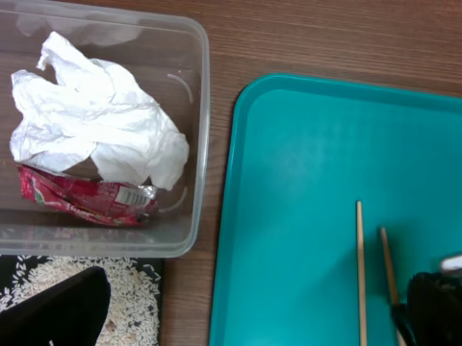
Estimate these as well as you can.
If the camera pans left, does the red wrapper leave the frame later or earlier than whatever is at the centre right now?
later
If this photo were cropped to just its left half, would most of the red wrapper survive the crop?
yes
